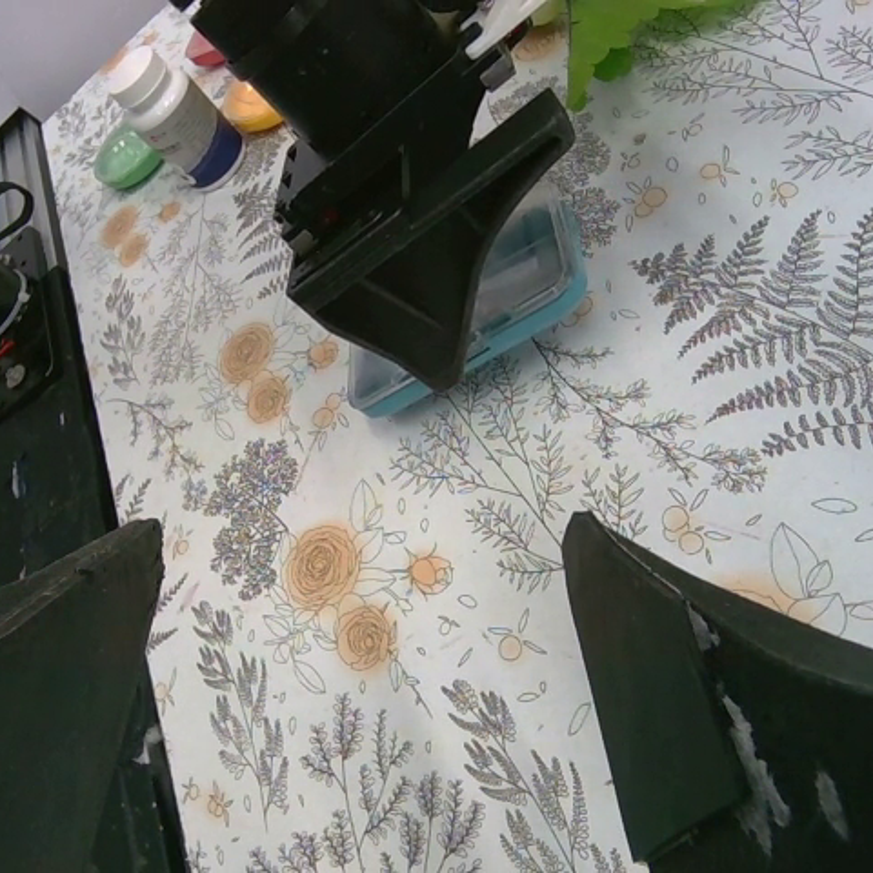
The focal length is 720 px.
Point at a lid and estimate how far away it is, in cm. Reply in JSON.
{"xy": [140, 71], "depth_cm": 43.8}
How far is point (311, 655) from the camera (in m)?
0.311
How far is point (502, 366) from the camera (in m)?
0.321
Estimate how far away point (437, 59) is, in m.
0.211
